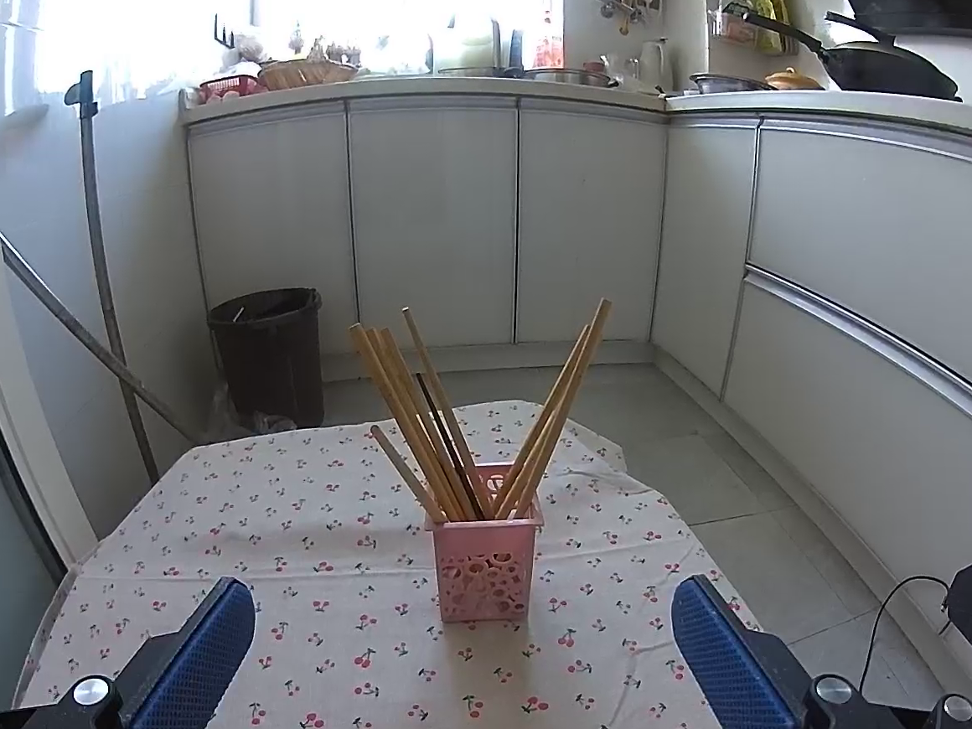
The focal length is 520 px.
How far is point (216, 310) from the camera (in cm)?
106.3
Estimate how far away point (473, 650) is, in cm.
36.5
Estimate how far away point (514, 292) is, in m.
1.315
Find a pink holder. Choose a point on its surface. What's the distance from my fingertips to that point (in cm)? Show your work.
Where the fingertips would meet: pixel (464, 575), depth ≈ 13.1 cm
Pink holder: pixel (485, 555), depth ≈ 35.1 cm
Ahead = object depth − fingertip depth = 35.1 − 13.1 = 22.0 cm
Right of the fingertips ≈ 1.4 cm
Down from the fingertips ≈ 4.5 cm
Total distance = √(ahead² + right² + down²) = √(22.0² + 1.4² + 4.5²) = 22.5 cm
